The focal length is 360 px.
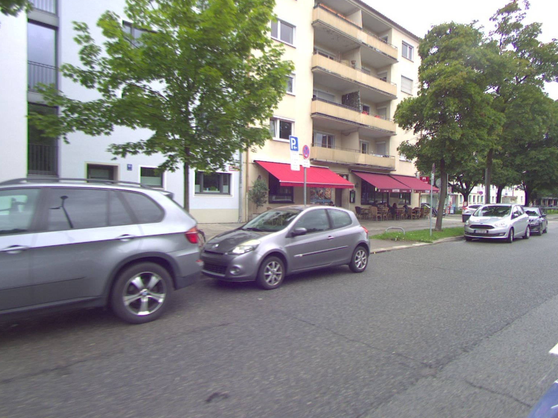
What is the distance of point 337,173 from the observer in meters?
22.3

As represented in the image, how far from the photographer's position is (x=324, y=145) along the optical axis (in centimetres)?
2732

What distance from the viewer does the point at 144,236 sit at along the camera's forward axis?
15.2ft

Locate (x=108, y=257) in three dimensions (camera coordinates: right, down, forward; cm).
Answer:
(-205, 56, 435)

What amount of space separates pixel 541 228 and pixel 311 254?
16.8 meters

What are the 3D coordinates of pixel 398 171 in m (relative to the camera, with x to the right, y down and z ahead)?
(9.59, -2.90, 29.02)

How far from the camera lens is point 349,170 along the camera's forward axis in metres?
24.8

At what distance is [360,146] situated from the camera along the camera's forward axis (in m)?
25.0

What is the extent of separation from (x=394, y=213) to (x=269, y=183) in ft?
34.8

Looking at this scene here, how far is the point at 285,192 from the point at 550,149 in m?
36.9

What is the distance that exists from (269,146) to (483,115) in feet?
34.0

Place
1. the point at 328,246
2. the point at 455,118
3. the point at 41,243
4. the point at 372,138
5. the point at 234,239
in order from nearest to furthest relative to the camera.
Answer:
the point at 41,243 < the point at 234,239 < the point at 328,246 < the point at 455,118 < the point at 372,138

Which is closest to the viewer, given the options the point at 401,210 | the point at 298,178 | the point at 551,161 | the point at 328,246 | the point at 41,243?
the point at 41,243

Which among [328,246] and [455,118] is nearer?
[328,246]

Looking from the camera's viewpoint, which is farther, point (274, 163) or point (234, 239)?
point (274, 163)

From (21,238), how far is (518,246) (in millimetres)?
14569

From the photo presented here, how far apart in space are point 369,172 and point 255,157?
1010cm

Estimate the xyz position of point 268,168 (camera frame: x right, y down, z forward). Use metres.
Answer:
(-0.52, -2.03, 18.65)

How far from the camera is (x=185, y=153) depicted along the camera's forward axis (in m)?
8.65

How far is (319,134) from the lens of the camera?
27.6 meters

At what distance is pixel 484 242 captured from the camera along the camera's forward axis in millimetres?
14227

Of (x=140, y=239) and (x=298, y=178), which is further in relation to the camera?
(x=298, y=178)

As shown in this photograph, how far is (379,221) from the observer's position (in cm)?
2241
